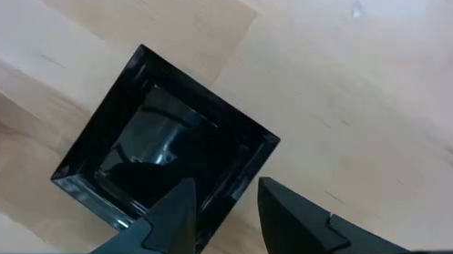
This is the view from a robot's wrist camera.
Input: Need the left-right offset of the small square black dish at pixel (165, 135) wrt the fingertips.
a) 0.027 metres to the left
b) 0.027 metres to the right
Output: a
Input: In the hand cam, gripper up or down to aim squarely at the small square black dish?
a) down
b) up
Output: b
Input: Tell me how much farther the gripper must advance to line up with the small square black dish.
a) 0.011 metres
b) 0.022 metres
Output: b
